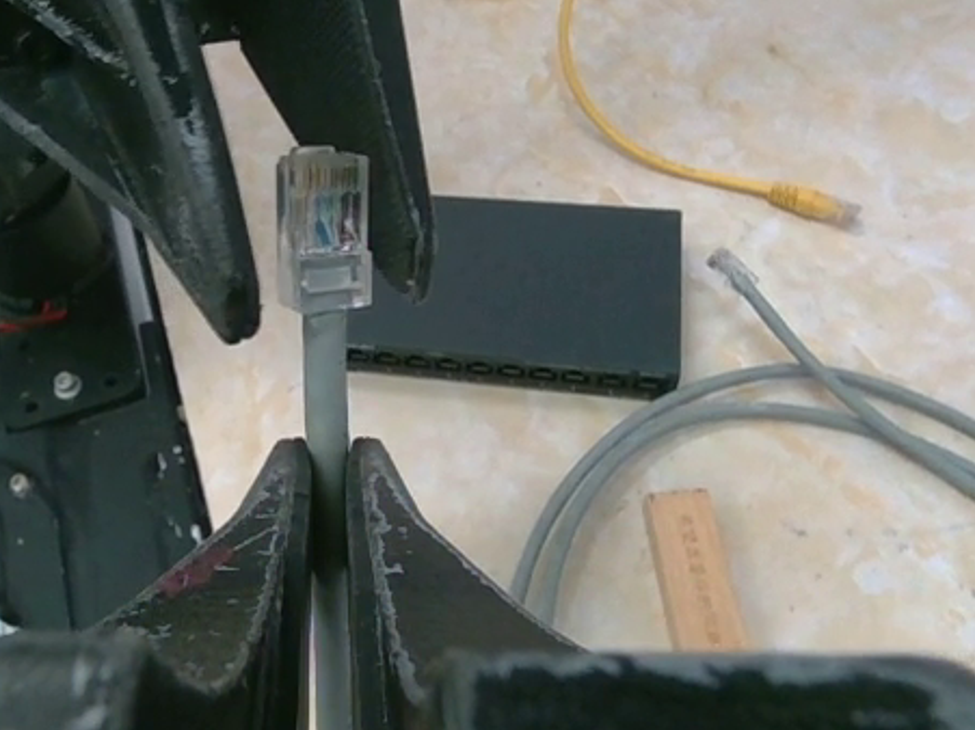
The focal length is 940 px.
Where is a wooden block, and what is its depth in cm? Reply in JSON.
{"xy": [682, 512], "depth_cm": 37.8}
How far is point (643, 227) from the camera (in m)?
0.46
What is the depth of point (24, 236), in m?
0.45
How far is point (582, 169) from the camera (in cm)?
52.2
